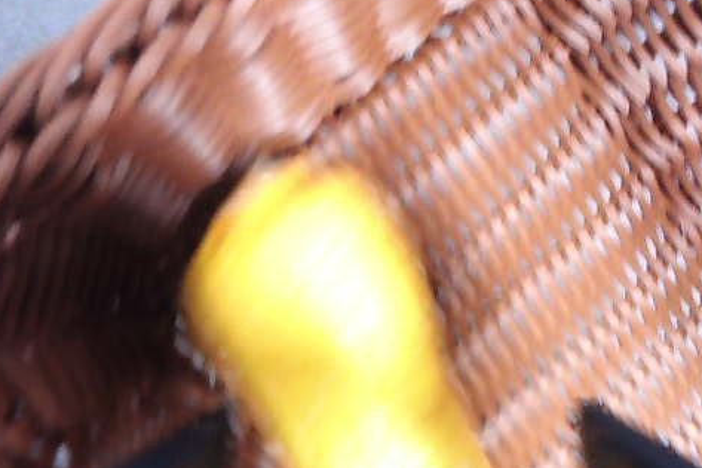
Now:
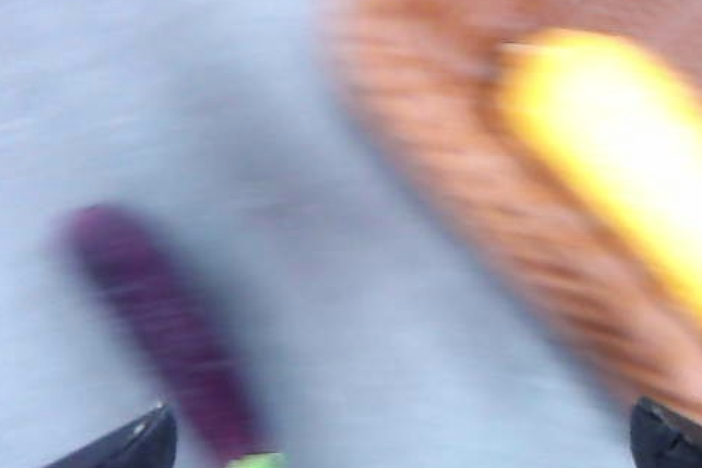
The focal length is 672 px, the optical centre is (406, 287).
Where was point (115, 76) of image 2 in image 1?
out of view
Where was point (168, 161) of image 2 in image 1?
out of view
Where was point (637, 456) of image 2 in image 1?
on the gripper
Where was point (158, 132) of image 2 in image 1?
out of view
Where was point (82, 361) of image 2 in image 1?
out of view
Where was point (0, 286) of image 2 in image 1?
out of view
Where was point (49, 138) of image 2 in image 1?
out of view
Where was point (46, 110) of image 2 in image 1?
out of view
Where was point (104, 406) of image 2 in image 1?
out of view
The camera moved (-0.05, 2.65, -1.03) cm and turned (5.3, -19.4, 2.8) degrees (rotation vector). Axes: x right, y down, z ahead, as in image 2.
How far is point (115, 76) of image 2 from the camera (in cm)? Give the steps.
In image 1: out of view, so can't triangulate
Depth by eye ≈ 38.3 cm
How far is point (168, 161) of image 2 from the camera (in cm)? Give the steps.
In image 1: out of view, so can't triangulate
Depth by eye ≈ 36.5 cm
